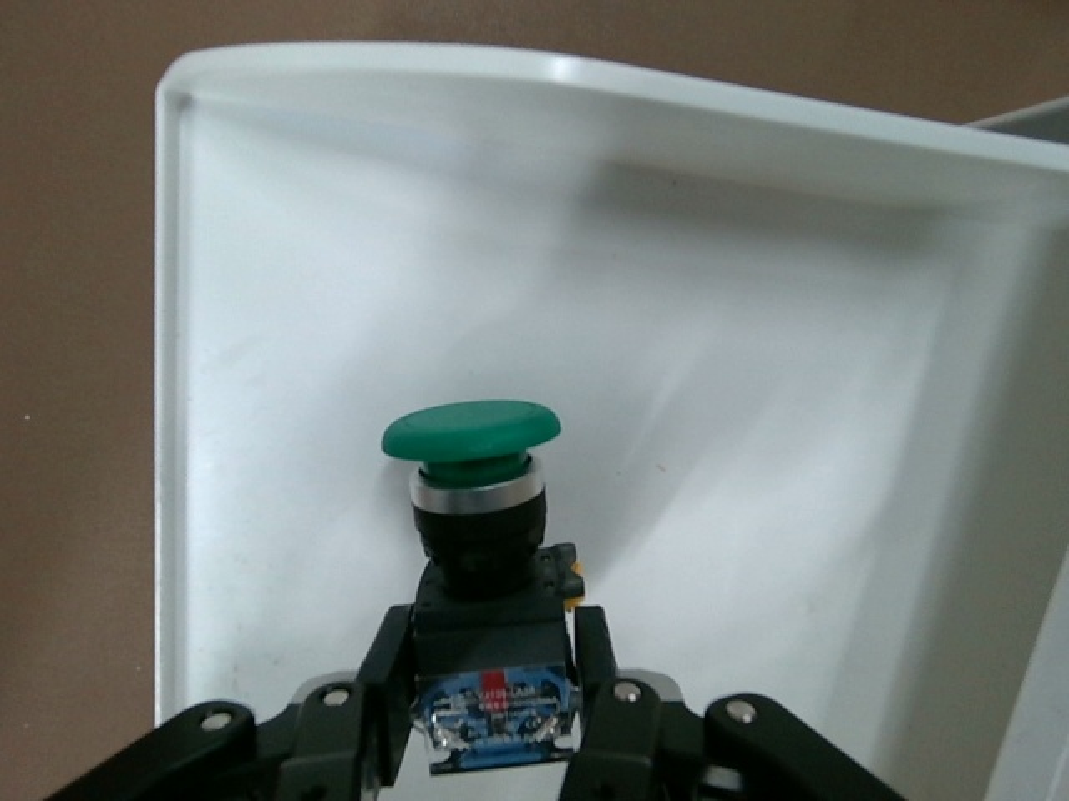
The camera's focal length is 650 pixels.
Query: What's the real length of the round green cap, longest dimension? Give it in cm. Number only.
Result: 3.8
